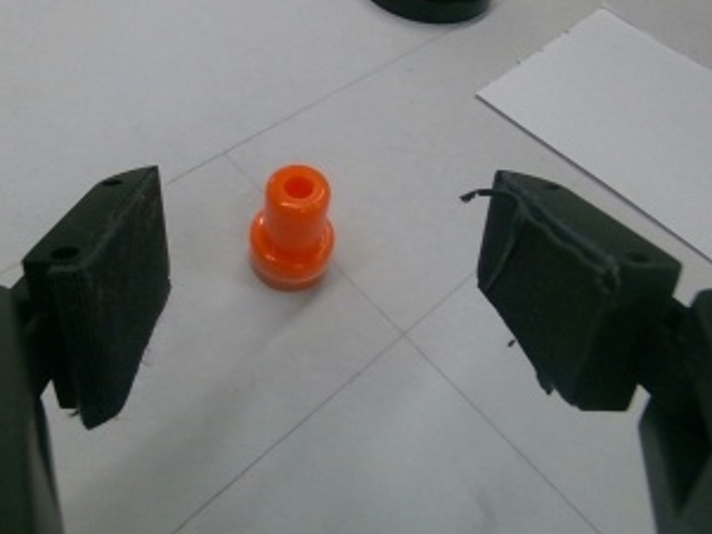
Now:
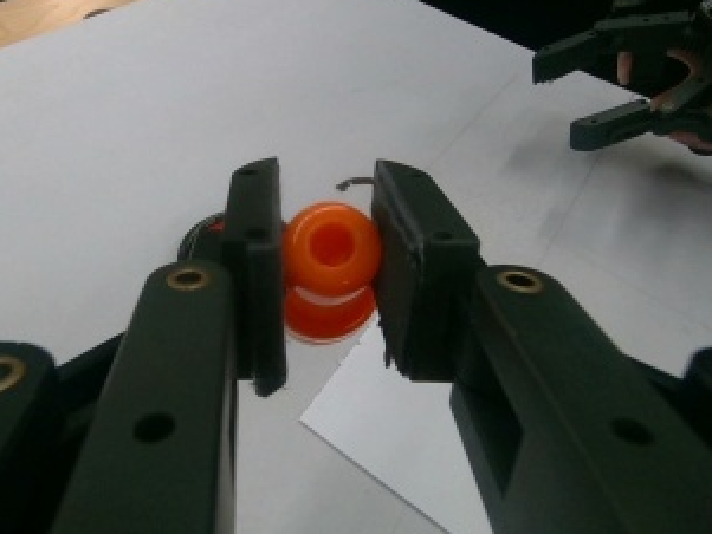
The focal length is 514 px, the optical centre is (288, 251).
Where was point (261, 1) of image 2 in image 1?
out of view
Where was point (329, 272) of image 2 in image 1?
moved
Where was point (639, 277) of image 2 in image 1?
out of view
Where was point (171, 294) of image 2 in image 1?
on the gripper
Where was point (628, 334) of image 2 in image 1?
out of view
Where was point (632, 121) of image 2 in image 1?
out of view
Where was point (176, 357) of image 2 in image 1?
on the gripper
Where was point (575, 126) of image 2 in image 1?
out of view
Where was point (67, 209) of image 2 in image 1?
out of view
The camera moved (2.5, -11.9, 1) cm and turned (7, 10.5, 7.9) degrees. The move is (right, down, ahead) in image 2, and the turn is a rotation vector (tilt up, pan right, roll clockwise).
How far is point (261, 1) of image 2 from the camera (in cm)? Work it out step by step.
In image 1: out of view, so can't triangulate
Depth ≈ 48.8 cm
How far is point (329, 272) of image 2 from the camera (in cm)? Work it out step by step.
In image 1: it moved, so can't triangulate
Depth ≈ 10.1 cm
